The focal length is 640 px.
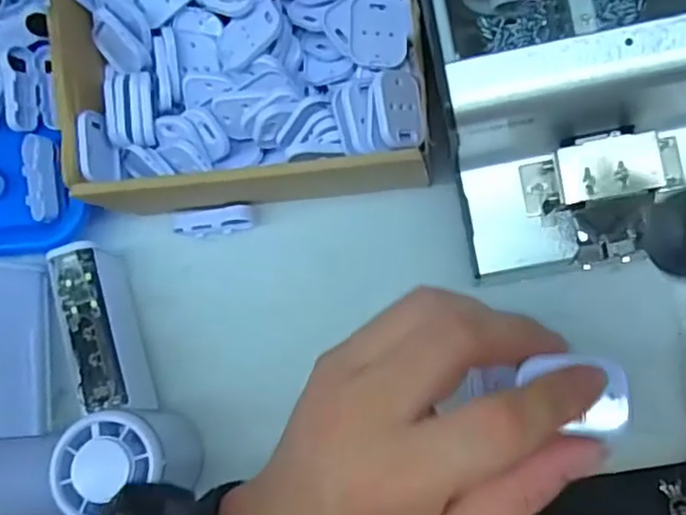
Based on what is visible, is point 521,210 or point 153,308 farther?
point 153,308

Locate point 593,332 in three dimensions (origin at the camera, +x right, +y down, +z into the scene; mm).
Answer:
(146, 44, 351)

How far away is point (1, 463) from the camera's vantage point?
35.9cm

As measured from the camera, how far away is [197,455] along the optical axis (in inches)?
15.05

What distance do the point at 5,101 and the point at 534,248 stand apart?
1.079 feet

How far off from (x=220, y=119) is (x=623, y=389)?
25.0cm

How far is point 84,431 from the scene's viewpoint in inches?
13.57

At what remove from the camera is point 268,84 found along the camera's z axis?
1.132 feet

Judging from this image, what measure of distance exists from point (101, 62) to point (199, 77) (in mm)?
61

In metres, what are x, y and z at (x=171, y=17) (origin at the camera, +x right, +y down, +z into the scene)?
(-0.089, -0.128, 0.365)

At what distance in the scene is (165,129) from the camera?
369mm

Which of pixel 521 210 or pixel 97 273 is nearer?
pixel 521 210

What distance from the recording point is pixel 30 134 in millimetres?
417

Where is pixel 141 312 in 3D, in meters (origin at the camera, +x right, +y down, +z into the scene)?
(-0.117, 0.034, 0.398)

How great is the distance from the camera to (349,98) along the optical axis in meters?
0.326

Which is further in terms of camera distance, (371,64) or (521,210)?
(371,64)

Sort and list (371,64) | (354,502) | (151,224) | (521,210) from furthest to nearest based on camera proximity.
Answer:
(151,224) > (371,64) > (521,210) > (354,502)

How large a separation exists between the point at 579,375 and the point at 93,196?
26.0cm

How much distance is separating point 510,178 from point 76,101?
0.232 metres

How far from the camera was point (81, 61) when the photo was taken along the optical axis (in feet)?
1.208

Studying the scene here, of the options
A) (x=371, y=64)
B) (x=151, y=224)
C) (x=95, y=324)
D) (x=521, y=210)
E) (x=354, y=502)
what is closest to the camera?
(x=354, y=502)

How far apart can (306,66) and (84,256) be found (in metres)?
0.164

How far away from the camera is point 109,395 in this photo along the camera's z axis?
0.356 m
